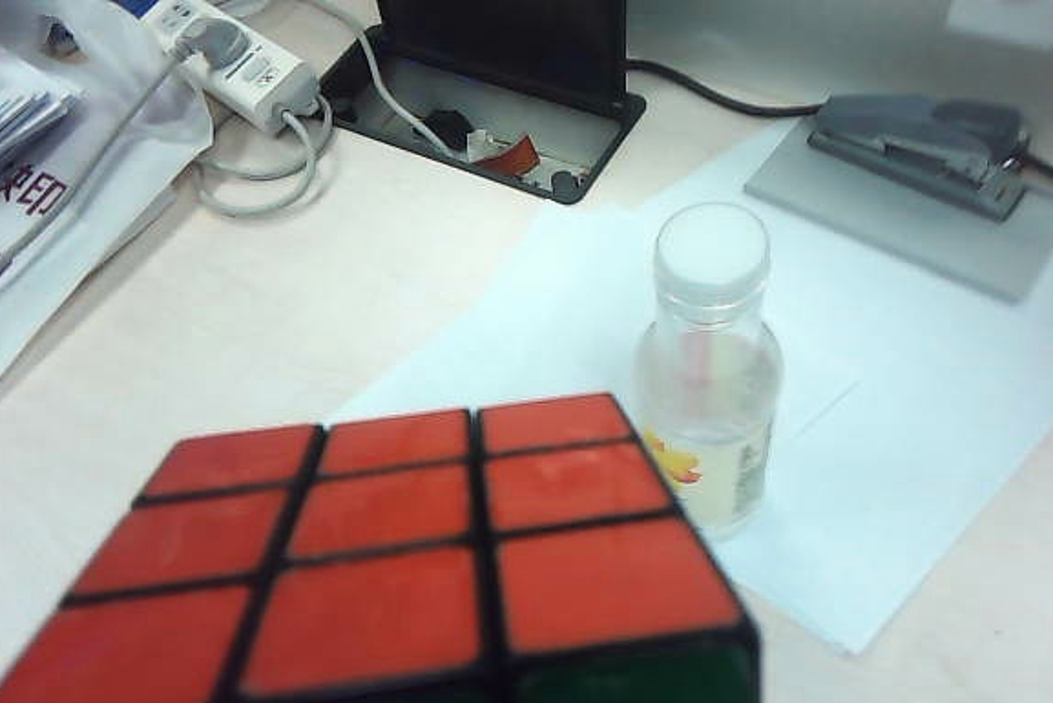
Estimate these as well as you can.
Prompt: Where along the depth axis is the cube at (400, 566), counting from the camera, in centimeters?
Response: 7.8 cm

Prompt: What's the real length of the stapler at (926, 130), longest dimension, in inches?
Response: 4.9 in

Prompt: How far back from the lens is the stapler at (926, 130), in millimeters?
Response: 506 mm

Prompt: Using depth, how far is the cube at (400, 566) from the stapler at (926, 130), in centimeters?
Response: 53.7 cm

